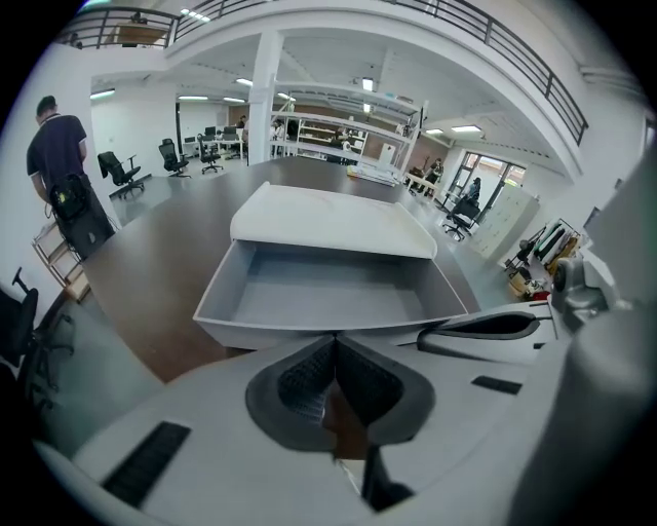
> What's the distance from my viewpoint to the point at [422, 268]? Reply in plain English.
0.194 m from the camera.
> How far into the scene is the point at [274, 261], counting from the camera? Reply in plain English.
I'd estimate 0.197 m.
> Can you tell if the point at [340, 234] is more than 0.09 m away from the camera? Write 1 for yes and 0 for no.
1
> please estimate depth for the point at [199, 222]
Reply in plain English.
It's roughly 0.261 m from the lens.
